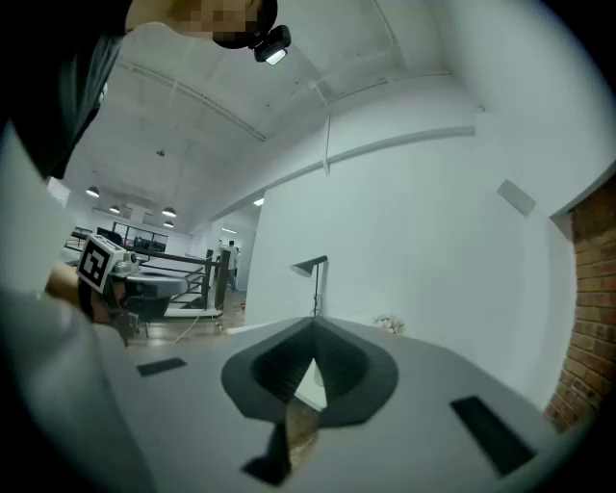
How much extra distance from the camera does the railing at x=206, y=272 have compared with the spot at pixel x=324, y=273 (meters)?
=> It's 1.70 meters deeper.
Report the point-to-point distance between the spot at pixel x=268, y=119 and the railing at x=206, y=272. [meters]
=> About 3.33 meters, straight-line.
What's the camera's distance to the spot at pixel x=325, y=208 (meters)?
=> 1.21 meters, roughly.
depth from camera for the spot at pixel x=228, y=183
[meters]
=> The depth is 3.33 meters.
